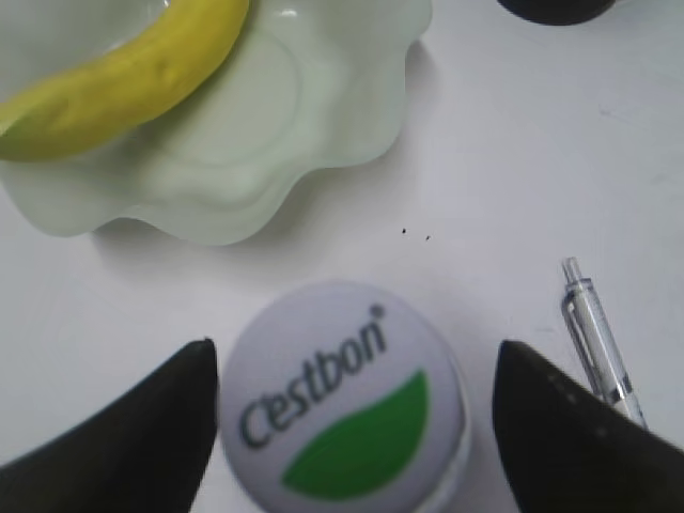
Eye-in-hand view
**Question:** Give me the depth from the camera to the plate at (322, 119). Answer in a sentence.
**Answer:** Relative to the camera, the plate at (322, 119) sits at a depth of 27.5 cm.

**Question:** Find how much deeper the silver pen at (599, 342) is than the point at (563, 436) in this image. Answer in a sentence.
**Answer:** Relative to the point at (563, 436), the silver pen at (599, 342) is further back by 15.0 cm.

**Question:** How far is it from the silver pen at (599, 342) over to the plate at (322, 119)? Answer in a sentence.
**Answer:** The vector from the silver pen at (599, 342) to the plate at (322, 119) has a length of 17.0 cm.

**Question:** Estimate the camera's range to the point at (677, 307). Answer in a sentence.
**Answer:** From the look of it, the point at (677, 307) is 24.0 cm from the camera.

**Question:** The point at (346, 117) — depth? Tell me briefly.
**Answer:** The point at (346, 117) is at a depth of 26.2 cm.

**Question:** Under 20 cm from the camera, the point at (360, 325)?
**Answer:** Yes.

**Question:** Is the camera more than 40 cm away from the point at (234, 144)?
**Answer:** No.

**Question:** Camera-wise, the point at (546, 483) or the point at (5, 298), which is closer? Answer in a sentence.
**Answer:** Comparing the point at (546, 483) with the point at (5, 298), the nearer to the camera is the point at (546, 483).

